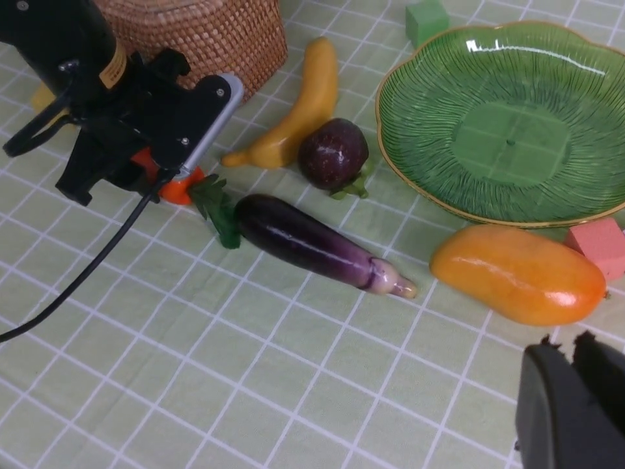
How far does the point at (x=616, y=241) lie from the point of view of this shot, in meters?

0.43 meters.

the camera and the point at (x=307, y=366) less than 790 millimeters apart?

Yes.

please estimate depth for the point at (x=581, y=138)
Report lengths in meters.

0.54 meters.

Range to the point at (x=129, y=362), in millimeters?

464 millimeters.

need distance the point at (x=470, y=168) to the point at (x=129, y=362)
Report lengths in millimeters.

335 millimeters.

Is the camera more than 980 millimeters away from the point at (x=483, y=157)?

No.

